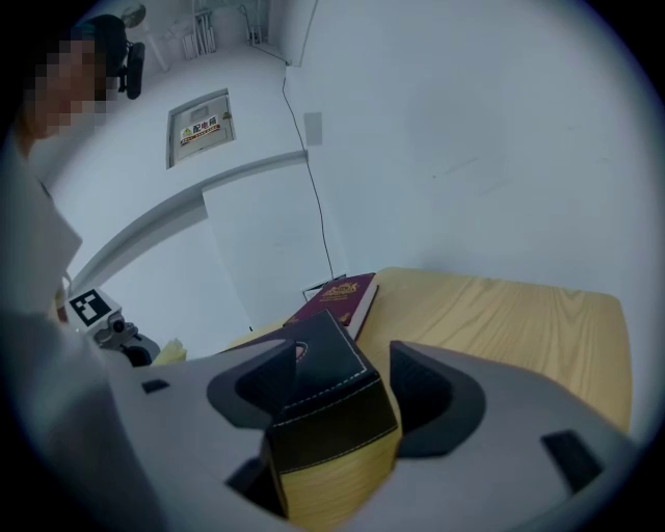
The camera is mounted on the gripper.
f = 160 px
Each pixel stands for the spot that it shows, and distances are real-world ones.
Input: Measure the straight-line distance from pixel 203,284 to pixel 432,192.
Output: ~1226mm.
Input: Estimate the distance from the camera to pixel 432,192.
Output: ~363mm.
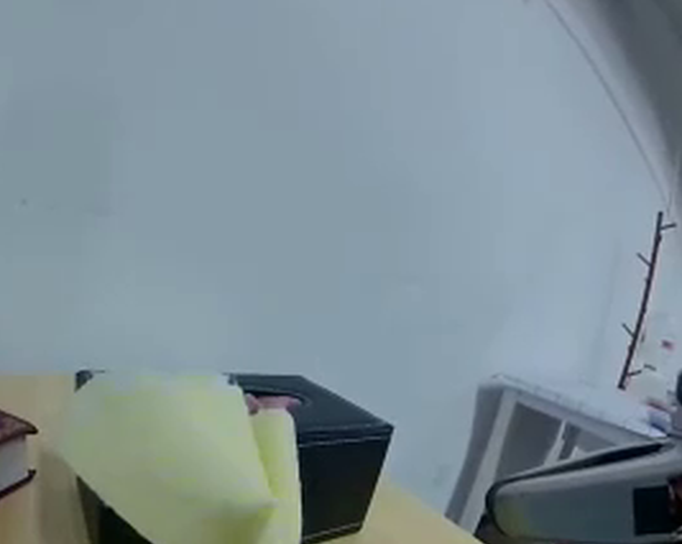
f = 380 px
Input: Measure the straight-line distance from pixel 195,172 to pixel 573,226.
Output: ~1411mm.
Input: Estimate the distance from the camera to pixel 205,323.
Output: ~645mm.
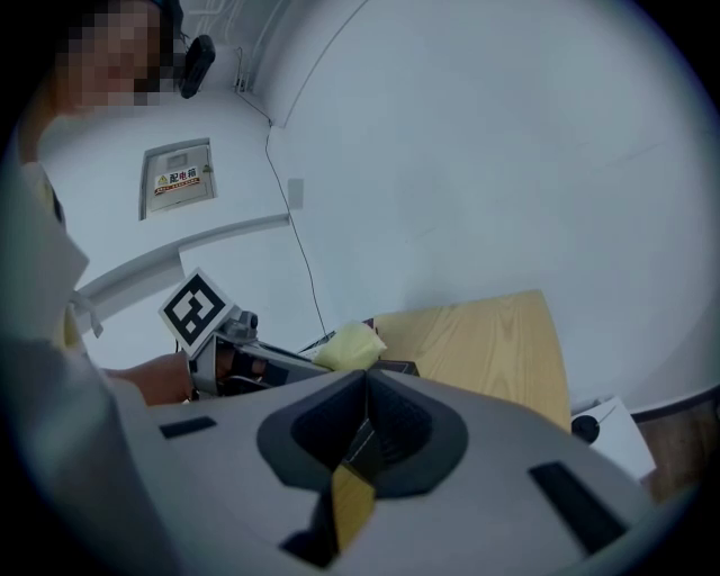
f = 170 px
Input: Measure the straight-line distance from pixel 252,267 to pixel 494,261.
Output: ~1083mm.
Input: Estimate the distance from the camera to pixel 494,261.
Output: ~418mm.
